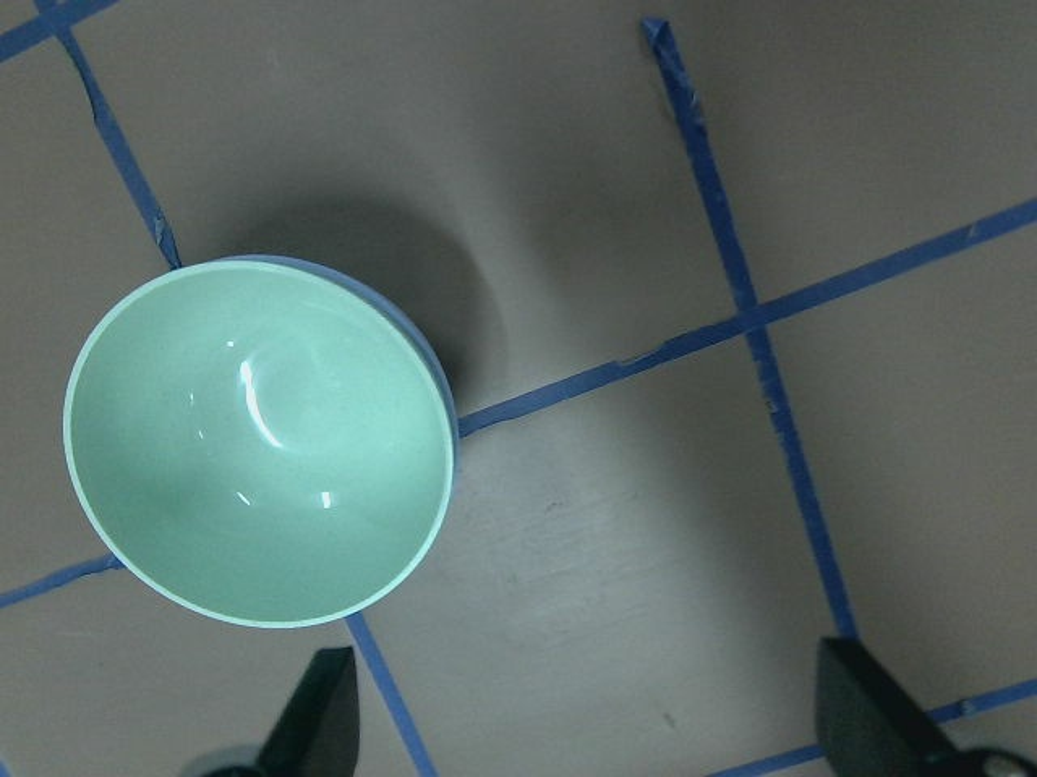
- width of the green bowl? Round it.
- ~15 cm
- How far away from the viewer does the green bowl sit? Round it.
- ~36 cm
